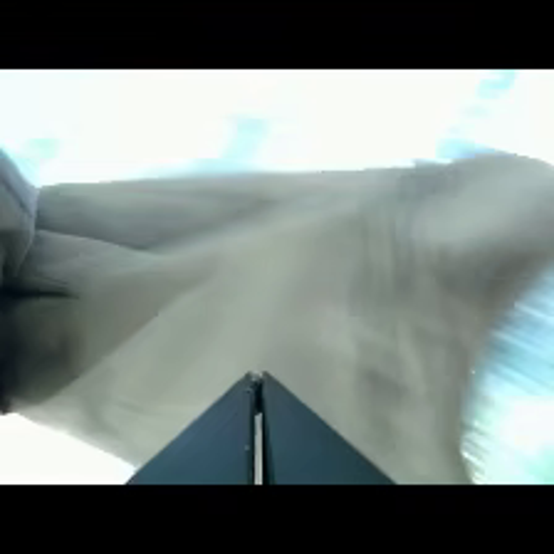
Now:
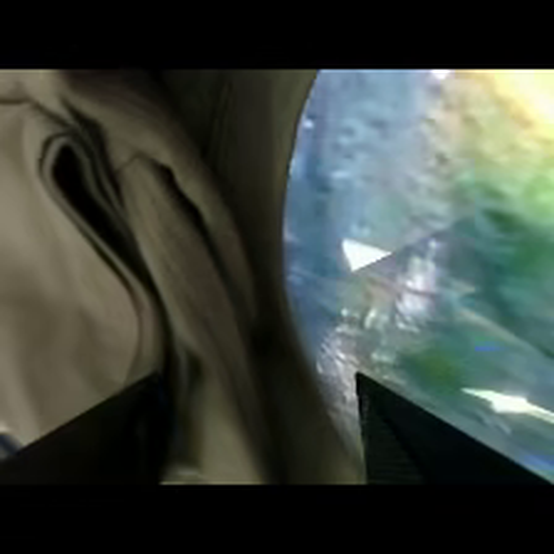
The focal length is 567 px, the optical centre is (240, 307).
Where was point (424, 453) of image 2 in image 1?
on the gripper
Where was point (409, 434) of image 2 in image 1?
on the gripper
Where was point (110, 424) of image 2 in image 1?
on the gripper
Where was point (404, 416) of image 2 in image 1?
on the gripper
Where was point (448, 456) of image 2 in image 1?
on the gripper
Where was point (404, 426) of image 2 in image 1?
on the gripper
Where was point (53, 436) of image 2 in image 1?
on the gripper
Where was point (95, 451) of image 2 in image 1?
on the gripper
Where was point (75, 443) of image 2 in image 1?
on the gripper
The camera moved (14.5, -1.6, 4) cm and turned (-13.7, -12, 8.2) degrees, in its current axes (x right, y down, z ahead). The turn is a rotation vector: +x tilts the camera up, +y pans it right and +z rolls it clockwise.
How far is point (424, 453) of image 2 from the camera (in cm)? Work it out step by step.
Same point in image 1: it moves with the camera, so can't triangulate
Depth ≈ 11.4 cm
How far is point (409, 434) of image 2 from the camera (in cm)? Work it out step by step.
Same point in image 1: it moves with the camera, so can't triangulate
Depth ≈ 12.2 cm
